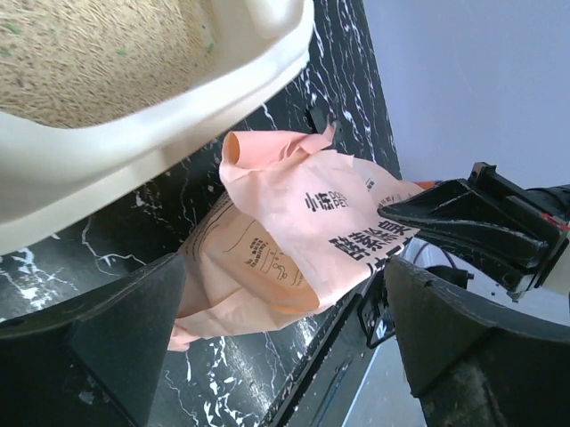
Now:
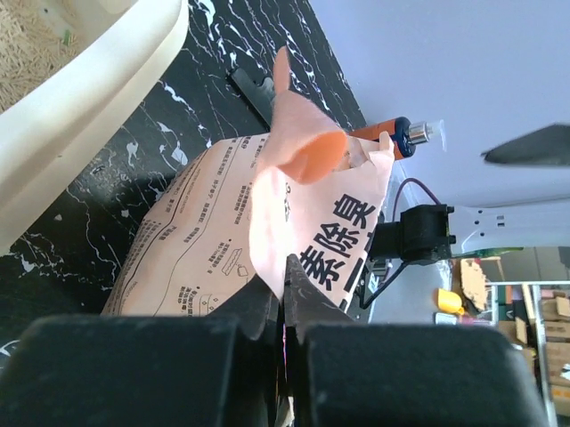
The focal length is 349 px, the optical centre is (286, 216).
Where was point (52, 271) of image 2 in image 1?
[152, 212]
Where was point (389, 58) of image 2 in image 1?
[436, 134]
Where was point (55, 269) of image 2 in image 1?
[154, 212]
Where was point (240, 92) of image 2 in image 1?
[313, 126]
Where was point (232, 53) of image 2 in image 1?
[313, 94]
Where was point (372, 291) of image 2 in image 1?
[379, 336]
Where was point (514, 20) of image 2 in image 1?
[552, 127]
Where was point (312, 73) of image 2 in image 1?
[369, 129]
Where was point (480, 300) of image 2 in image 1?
hidden
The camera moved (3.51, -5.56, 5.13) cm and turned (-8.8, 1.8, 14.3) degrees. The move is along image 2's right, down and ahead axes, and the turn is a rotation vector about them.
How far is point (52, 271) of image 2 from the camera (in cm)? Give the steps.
Same point in image 1: (152, 212)
Lens distortion: small
With the camera's turn undone = (152, 212) rotated by (8.8, -1.8, -14.3) degrees = (135, 194)
Parallax in x = 135 − 52 = 83 px
Pixels from centre = 135 − 286 = -151 px
Depth = (focal length × move right − pixels from centre × move ahead) ÷ parallax = (349 × 3.51 − (-151) × 5.13) ÷ 83 = (1224.99 − (-774.63)) ÷ 83 = 1999.62 ÷ 83 = 24.1 cm
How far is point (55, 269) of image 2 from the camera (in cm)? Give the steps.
Same point in image 1: (154, 212)
Lens distortion: small
With the camera's turn undone = (154, 212) rotated by (8.8, -1.8, -14.3) degrees = (137, 193)
Parallax in x = 137 − 55 = 82 px
Pixels from centre = 137 − 286 = -149 px
Depth = (focal length × move right − pixels from centre × move ahead) ÷ parallax = (349 × 3.51 − (-149) × 5.13) ÷ 82 = (1224.99 − (-764.37)) ÷ 82 = 1989.36 ÷ 82 = 24.3 cm
